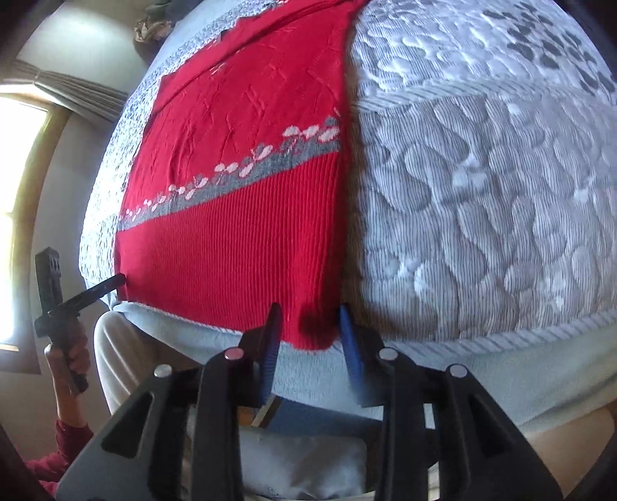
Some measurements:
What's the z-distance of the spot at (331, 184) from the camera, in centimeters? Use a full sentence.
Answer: Along the camera's viewing axis, the spot at (331, 184) is 13.7 cm out.
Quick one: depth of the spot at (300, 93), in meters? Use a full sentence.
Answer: The spot at (300, 93) lies at roughly 0.166 m from the camera.
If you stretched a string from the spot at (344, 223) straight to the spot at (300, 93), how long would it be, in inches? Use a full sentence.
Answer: Taking depth into account, the spot at (344, 223) and the spot at (300, 93) are 4.9 in apart.
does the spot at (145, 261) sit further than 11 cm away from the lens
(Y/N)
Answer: Y.
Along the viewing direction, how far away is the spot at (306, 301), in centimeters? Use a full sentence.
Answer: The spot at (306, 301) is at a depth of 13.4 cm.
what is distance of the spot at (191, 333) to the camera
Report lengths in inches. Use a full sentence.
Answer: The camera is separated from the spot at (191, 333) by 8.1 in.
